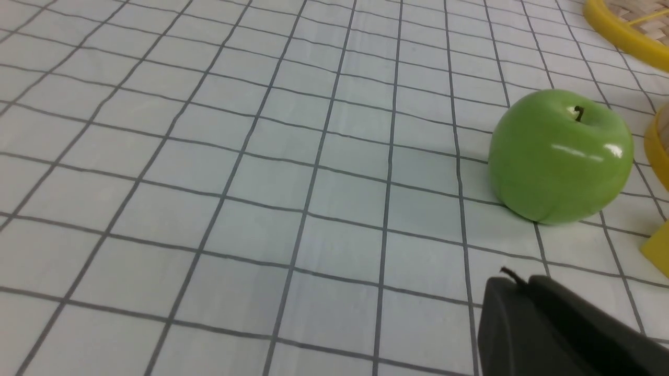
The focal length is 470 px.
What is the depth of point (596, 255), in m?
0.288
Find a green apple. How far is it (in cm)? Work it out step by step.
Pixel: (561, 157)
Opposite edges: (530, 219), (586, 98)
Span in pixels = sqrt((586 - 530)^2 + (219 - 98)^2) = 133 px
Real span ≈ 7.7 cm
Distance = focal length * real span / span in pixels = 470 * 7.7 / 133 = 27.2 cm
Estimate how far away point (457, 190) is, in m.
0.306
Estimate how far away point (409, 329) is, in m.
0.229
